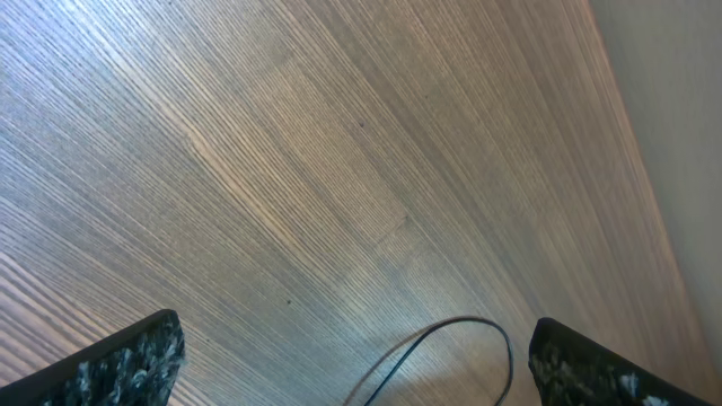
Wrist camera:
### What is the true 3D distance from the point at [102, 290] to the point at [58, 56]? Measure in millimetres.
149

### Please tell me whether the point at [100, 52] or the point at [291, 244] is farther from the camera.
point at [291, 244]

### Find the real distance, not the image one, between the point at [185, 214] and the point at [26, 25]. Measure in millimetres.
138

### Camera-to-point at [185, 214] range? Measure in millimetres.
258

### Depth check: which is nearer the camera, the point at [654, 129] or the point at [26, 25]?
point at [26, 25]

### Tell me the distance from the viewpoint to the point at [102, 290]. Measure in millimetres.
246

